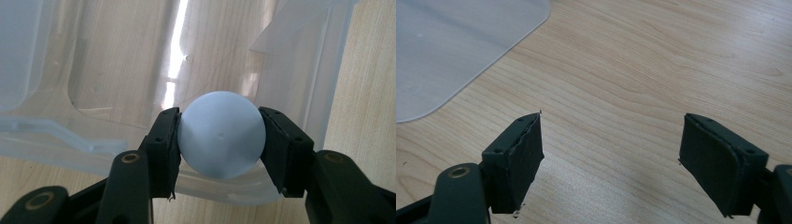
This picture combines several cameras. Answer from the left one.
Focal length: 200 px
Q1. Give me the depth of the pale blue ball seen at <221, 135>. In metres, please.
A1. roughly 0.085 metres

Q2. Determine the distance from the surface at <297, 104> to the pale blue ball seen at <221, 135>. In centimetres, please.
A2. roughly 13.0 centimetres

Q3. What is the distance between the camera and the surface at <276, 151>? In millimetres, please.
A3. roughly 80 millimetres

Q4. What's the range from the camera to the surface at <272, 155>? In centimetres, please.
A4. roughly 8.4 centimetres

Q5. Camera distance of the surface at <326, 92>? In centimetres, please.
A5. roughly 18.4 centimetres

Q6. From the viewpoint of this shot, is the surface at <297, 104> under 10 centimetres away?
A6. no

